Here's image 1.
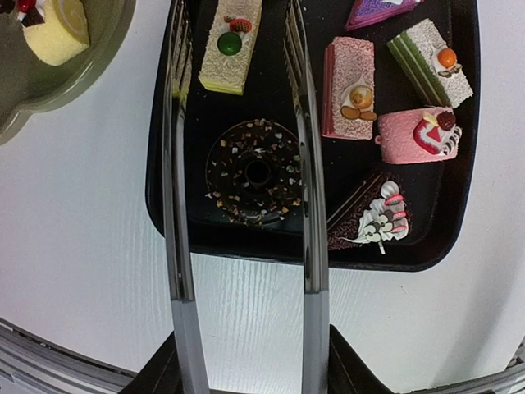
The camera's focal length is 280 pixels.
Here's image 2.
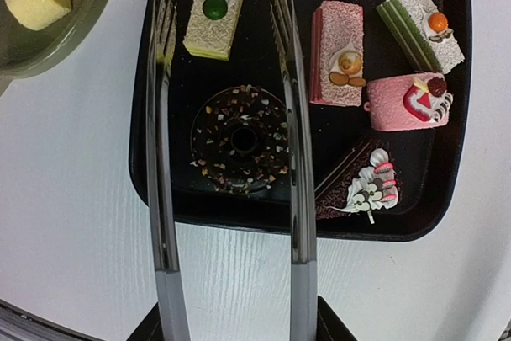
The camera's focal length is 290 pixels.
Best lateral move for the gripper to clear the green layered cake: left.
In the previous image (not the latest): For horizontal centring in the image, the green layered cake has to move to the left.
